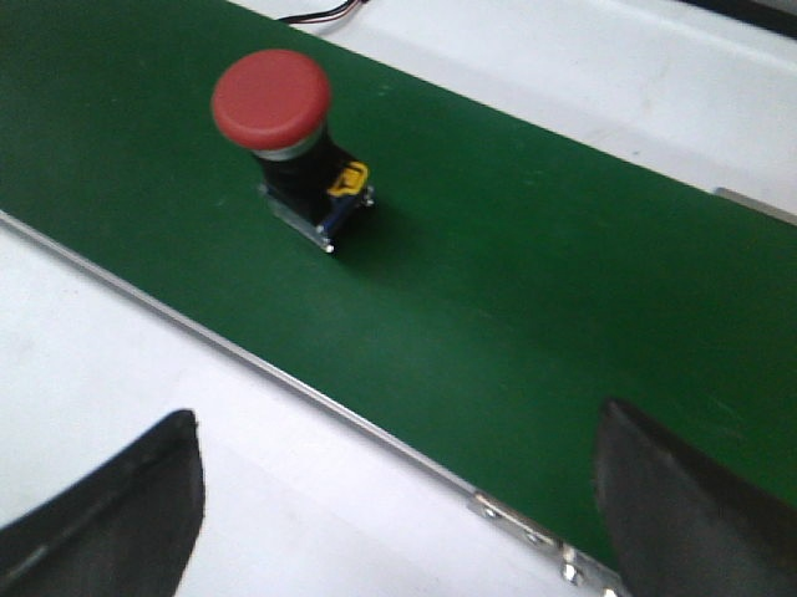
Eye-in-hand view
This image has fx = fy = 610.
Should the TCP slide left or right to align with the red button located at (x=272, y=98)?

Left.

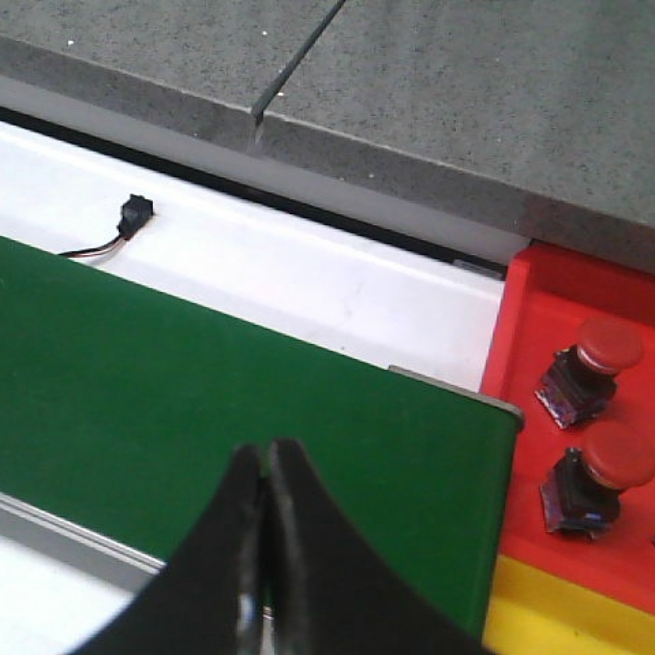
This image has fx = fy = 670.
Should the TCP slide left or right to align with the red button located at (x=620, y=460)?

Right.

